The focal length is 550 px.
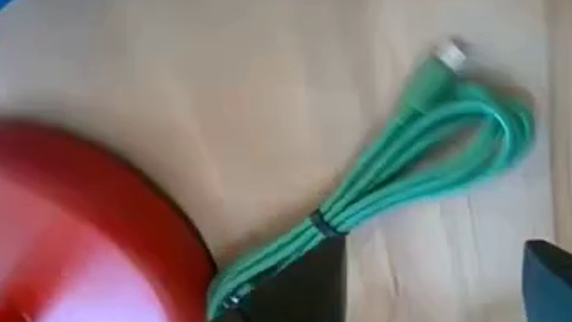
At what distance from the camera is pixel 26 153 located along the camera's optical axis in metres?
0.225

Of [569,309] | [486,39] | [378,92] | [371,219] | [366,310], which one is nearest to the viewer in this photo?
[569,309]

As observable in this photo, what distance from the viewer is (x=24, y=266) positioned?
0.813ft

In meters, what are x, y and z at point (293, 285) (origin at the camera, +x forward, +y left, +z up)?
(0.084, -0.001, -0.019)

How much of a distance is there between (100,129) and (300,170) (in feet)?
0.267

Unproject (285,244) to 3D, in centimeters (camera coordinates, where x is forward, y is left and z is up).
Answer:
(21.7, -0.1, -3.3)

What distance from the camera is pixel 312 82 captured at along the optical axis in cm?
18.5

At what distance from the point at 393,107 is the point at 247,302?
11.4cm

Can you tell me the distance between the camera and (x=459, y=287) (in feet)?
0.683

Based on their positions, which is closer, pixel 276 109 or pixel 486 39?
pixel 486 39

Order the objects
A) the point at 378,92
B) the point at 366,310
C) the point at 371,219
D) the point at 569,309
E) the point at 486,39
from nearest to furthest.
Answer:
the point at 569,309 < the point at 486,39 < the point at 378,92 < the point at 371,219 < the point at 366,310

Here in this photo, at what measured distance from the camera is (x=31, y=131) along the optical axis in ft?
0.770

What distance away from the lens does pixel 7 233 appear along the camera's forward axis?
0.788 feet

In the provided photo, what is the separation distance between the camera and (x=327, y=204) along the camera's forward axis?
20.4cm

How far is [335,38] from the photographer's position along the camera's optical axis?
6.86 inches

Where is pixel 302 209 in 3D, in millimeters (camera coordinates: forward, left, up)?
(215, -7, -19)

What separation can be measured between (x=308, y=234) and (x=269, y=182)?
0.025 m

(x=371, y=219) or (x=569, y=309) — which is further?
(x=371, y=219)

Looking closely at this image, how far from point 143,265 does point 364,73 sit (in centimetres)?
11.6

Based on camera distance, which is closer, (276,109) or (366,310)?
(276,109)

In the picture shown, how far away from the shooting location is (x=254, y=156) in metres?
0.210

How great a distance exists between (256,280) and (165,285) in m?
0.035

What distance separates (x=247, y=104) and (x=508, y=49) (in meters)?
0.091
